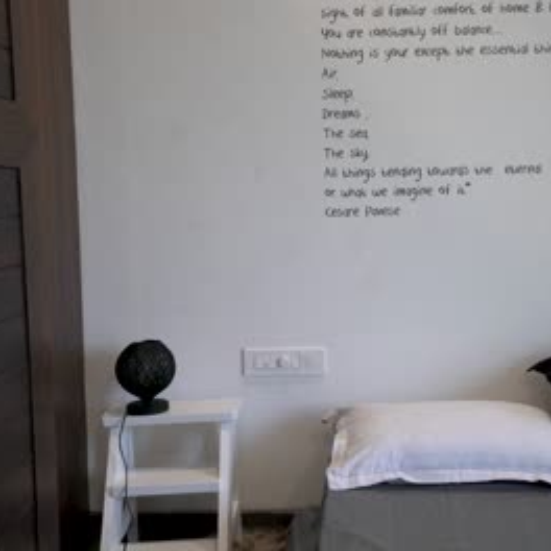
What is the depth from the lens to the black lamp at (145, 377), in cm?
206.6
